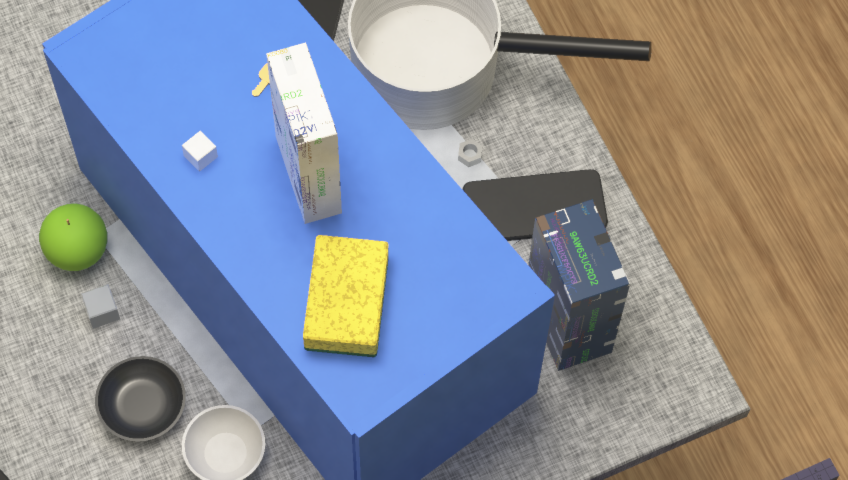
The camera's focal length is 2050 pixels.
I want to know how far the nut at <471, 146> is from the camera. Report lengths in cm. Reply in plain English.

It's about 231 centimeters away.

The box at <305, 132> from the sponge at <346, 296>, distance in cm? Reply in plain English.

They're about 17 centimeters apart.

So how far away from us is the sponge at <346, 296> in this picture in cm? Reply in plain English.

It's about 192 centimeters away.

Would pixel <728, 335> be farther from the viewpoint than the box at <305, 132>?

yes

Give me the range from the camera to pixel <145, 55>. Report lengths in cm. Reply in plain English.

The camera is 206 centimeters from pixel <145, 55>.

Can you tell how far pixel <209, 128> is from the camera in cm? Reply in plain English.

Roughly 203 centimeters from the viewpoint.

